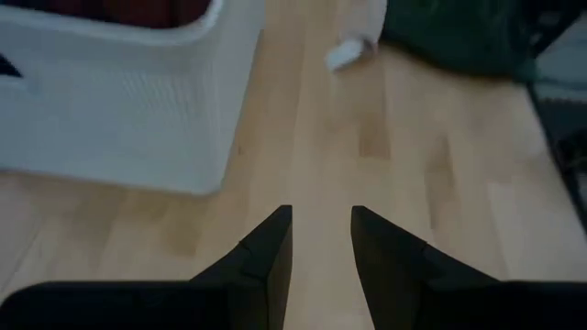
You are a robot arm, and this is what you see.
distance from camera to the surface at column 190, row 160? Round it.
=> 24cm.
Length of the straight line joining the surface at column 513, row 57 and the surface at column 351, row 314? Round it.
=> 47cm.
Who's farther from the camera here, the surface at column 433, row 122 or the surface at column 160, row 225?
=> The surface at column 433, row 122.
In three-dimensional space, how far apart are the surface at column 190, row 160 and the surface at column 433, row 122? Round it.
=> 34cm.
